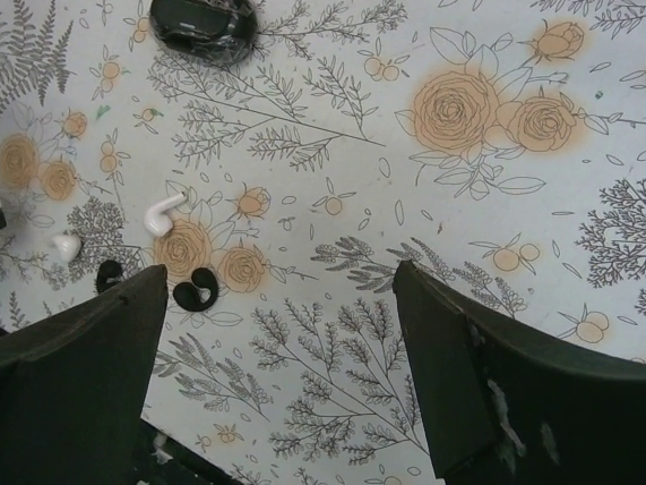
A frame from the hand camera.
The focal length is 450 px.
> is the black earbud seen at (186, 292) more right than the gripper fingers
No.
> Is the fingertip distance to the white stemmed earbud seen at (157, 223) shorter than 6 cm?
No.
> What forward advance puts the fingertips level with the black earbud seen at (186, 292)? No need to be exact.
~5 cm.
